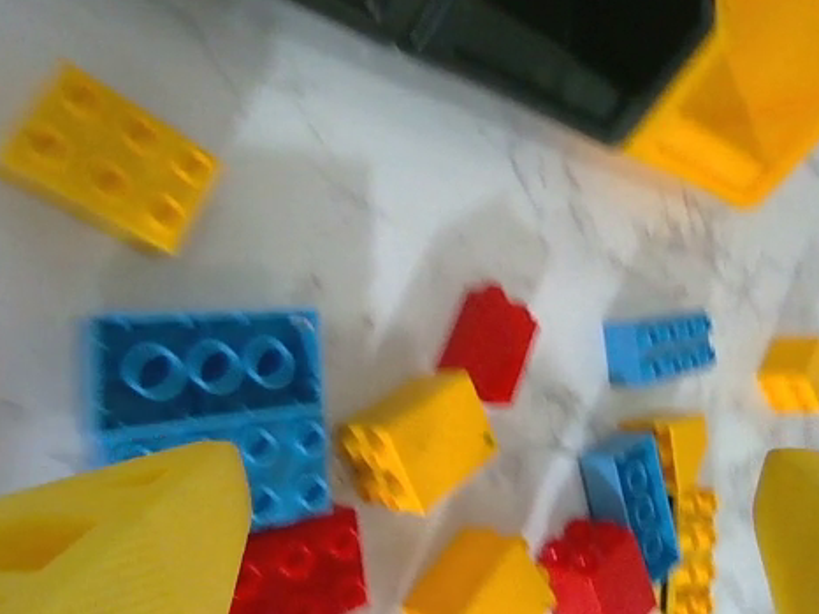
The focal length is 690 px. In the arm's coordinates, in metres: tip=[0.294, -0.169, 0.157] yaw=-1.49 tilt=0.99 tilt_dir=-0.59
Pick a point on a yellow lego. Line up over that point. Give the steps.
Yellow lego: at (88, 150)
Going straight down, the gripper lands at: (188, 438)
Gap right in the picture ≈ -0.032 m
Gap up in the picture ≈ 0.074 m
Picture right, in the arm's axes = (cos(yaw), sin(yaw)) = (cos(-1.49), sin(-1.49)) = (0.081, -0.997)
Picture up, in the arm's axes = (-sin(yaw), cos(yaw)) = (0.997, 0.081)
Move = gap right × picture right + gap up × picture up = -0.032 × (0.081, -0.997) + 0.074 × (0.997, 0.081) = (0.071, 0.038) m
New position = tip + move = (0.294, -0.169) + (0.071, 0.038) = (0.365, -0.131) m
Length of the move = √(0.071² + 0.038²) = 0.081 m
Already lined up (within 0.02 m)? 0.081 ≥ 0.02, so no
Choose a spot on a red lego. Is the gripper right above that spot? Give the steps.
Red lego: at (494, 329)
Going straight down, the gripper lands at: (188, 438)
Gap right in the picture ≈ 0.116 m
Gap up in the picture ≈ 0.040 m
Picture right, in the arm's axes = (cos(yaw), sin(yaw)) = (cos(-1.49), sin(-1.49)) = (0.081, -0.997)
Picture up, in the arm's axes = (-sin(yaw), cos(yaw)) = (0.997, 0.081)
Move = gap right × picture right + gap up × picture up = 0.116 × (0.081, -0.997) + 0.040 × (0.997, 0.081) = (0.049, -0.112) m
New position = tip + move = (0.294, -0.169) + (0.049, -0.112) = (0.343, -0.281) m
Length of the move = √(0.049² + (-0.112)²) = 0.122 m
Lined up (within 0.02 m)? 0.122 ≥ 0.02, so no
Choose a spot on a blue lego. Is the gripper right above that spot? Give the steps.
Blue lego: at (621, 470)
Going straight down, the gripper lands at: (188, 438)
Gap right in the picture ≈ 0.190 m
Gap up in the picture ≈ -0.017 m
Picture right, in the arm's axes = (cos(yaw), sin(yaw)) = (cos(-1.49), sin(-1.49)) = (0.081, -0.997)
Picture up, in the arm's axes = (-sin(yaw), cos(yaw)) = (0.997, 0.081)
Move = gap right × picture right + gap up × picture up = 0.190 × (0.081, -0.997) + (-0.017) × (0.997, 0.081) = (-0.002, -0.191) m
New position = tip + move = (0.294, -0.169) + (-0.002, -0.191) = (0.292, -0.360) m
Length of the move = √((-0.002)² + (-0.191)²) = 0.191 m
Lined up (within 0.02 m)? 0.191 ≥ 0.02, so no
